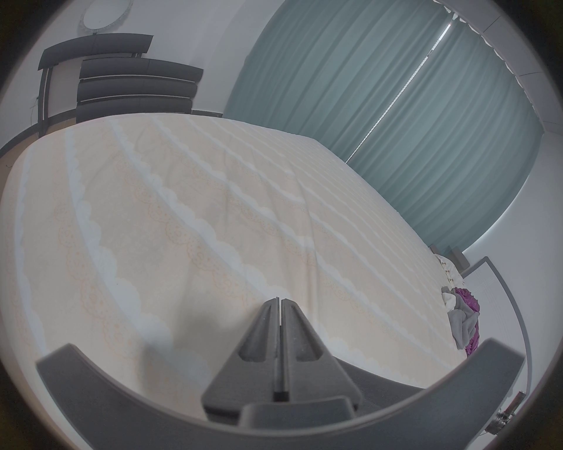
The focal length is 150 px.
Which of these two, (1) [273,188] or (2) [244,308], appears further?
(1) [273,188]

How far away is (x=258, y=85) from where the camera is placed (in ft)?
4.644

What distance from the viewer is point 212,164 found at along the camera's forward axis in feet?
0.649

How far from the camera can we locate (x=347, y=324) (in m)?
0.132

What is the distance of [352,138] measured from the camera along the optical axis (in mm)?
1233

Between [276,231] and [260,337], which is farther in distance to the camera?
[276,231]

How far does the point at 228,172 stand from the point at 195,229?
0.115 m

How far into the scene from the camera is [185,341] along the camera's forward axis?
2.60 inches

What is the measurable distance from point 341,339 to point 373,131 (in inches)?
63.14

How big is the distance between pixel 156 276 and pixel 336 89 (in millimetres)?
1798

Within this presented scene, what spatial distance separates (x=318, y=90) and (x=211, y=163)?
166.5 cm

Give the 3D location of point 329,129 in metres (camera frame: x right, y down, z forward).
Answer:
(0.475, -0.926, 1.294)

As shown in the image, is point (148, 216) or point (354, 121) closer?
point (148, 216)

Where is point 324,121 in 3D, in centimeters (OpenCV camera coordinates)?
(42.8, -102.0, 128.4)

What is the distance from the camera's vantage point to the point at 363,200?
51.3 cm

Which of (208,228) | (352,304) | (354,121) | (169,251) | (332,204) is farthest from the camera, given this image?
(354,121)

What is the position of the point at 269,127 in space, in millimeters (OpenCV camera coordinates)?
(-138, -1132, 1570)

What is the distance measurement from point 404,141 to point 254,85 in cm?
177.4

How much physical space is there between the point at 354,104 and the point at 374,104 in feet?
0.633

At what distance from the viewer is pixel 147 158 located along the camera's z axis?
13.8 cm

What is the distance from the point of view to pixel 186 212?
0.126m

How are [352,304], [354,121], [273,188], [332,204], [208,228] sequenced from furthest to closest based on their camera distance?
[354,121]
[332,204]
[273,188]
[352,304]
[208,228]

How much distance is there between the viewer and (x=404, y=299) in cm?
22.4
